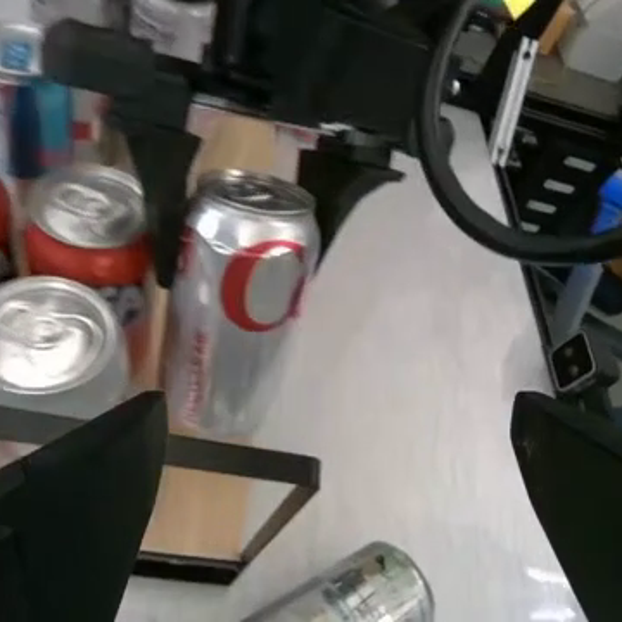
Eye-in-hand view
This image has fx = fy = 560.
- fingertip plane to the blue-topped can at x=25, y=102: 21.7 cm
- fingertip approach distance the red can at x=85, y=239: 14.5 cm
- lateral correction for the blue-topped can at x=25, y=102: left
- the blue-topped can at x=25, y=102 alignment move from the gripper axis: left by 14.8 cm and up by 6.2 cm
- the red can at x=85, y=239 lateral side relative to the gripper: left
